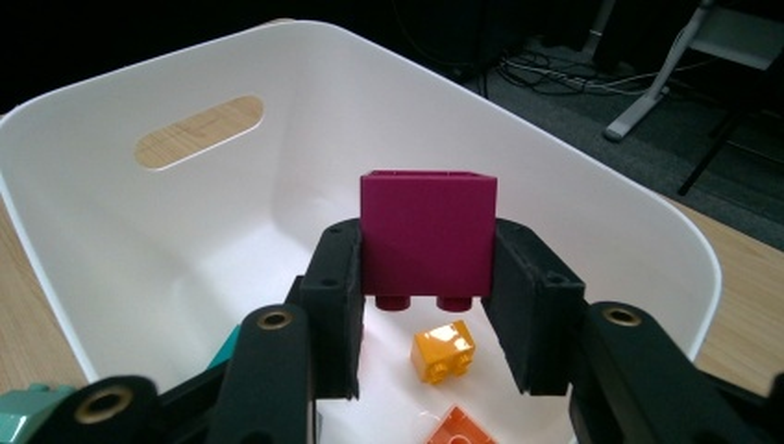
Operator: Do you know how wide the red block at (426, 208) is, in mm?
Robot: Approximately 30 millimetres.
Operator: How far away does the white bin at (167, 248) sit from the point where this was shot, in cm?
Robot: It's 27.0 centimetres away.
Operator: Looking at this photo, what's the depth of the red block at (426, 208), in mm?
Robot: The depth is 93 millimetres.
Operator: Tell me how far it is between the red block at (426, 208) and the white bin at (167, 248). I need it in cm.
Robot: I get 23.8 centimetres.
